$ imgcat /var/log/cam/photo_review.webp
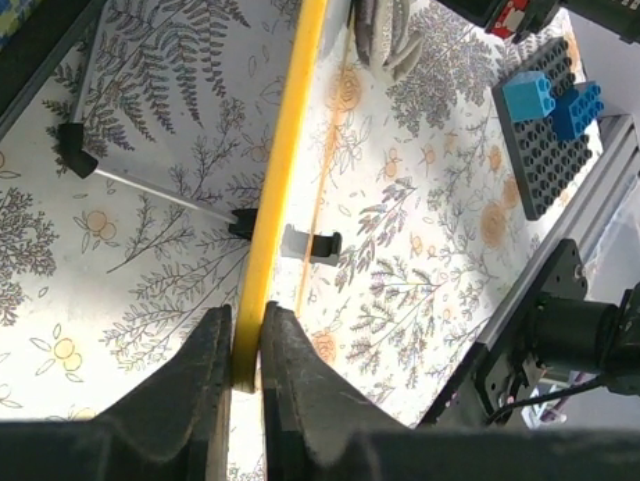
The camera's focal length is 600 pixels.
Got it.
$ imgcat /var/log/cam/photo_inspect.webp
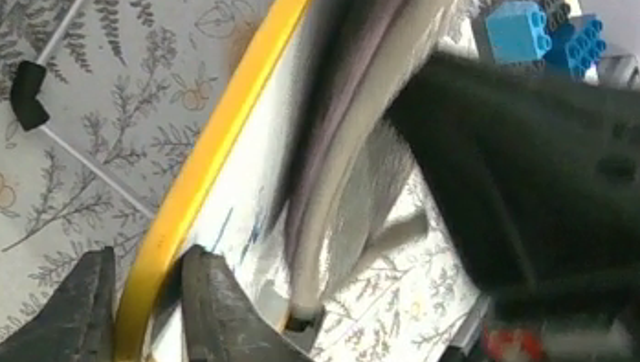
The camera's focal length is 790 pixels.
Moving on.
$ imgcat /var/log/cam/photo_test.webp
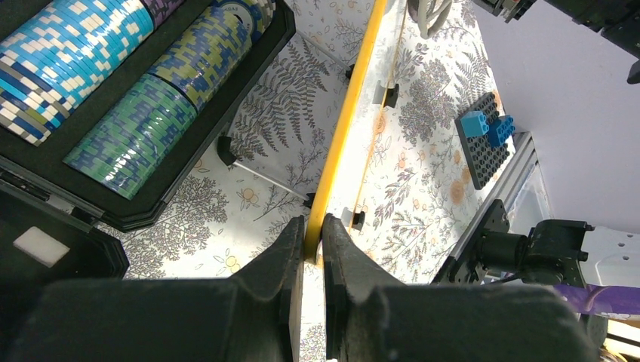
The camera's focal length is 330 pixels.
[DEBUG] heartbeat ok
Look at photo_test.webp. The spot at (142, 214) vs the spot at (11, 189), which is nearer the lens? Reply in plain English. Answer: The closer one is the spot at (11, 189).
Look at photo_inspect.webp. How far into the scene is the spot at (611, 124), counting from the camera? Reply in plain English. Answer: Estimated at 205 millimetres.
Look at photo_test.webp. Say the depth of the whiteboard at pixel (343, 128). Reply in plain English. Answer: Depth: 140 millimetres.
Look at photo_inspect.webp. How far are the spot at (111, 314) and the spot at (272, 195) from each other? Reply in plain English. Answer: Approximately 72 millimetres.
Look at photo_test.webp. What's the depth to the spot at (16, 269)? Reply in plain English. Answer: About 159 millimetres from the camera.
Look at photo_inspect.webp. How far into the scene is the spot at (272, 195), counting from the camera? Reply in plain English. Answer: 182 millimetres, roughly.
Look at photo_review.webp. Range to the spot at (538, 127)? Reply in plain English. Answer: Its depth is about 554 millimetres.
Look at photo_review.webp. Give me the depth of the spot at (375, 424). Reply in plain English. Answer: Depth: 81 millimetres.
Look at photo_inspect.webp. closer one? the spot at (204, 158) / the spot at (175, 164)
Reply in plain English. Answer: The spot at (204, 158) is closer.
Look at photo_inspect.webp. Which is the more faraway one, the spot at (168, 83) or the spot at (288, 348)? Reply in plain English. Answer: The spot at (168, 83) is further.
